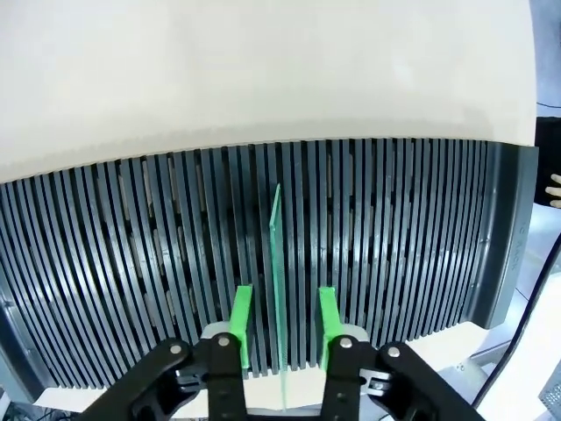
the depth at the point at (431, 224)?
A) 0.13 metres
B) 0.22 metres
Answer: B) 0.22 metres
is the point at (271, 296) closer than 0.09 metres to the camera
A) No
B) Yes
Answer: A) No
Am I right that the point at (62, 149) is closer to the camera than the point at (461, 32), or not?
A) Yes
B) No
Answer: A) Yes
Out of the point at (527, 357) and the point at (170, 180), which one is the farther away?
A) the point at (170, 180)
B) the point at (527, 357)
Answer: B) the point at (527, 357)
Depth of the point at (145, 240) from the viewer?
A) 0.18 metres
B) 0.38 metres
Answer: A) 0.18 metres
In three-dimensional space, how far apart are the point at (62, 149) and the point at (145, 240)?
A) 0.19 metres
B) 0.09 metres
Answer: B) 0.09 metres
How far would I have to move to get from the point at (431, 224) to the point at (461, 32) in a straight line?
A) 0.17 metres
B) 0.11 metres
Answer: A) 0.17 metres
